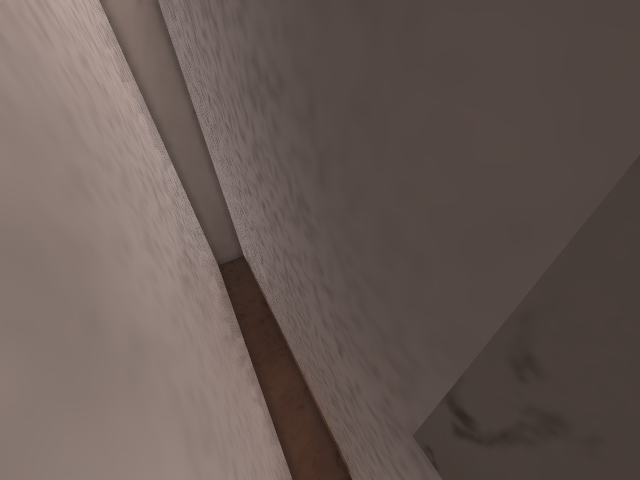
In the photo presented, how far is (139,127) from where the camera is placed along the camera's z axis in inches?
25.57

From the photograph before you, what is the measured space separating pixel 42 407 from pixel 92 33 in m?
0.743

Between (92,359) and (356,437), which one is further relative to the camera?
(356,437)

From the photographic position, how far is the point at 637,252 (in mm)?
83

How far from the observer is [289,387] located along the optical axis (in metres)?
1.212

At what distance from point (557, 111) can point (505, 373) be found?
5.54 inches

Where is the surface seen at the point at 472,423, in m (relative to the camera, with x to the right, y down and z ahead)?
(0.117, 0.141, 0.192)

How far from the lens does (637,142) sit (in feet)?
0.246

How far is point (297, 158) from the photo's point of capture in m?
0.311

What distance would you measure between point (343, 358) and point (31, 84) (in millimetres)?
495

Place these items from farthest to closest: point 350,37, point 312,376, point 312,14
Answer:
point 312,376
point 312,14
point 350,37

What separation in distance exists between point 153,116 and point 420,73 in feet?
4.792

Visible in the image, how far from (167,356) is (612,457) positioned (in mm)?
299

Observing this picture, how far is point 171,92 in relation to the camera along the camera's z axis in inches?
46.57

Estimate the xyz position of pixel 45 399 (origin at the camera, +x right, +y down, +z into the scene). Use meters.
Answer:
(-0.106, 0.062, 0.097)

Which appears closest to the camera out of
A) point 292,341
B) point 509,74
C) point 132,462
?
point 509,74

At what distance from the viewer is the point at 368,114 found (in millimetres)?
172

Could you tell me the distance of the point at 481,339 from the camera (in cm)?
15.5

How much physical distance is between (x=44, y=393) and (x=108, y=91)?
1.787ft

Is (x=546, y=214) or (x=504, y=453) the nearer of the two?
(x=546, y=214)

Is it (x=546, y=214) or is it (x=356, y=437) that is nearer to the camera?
(x=546, y=214)

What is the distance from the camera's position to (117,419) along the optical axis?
0.433 feet

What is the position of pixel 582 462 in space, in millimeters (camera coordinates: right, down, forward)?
(132, 112, 125)
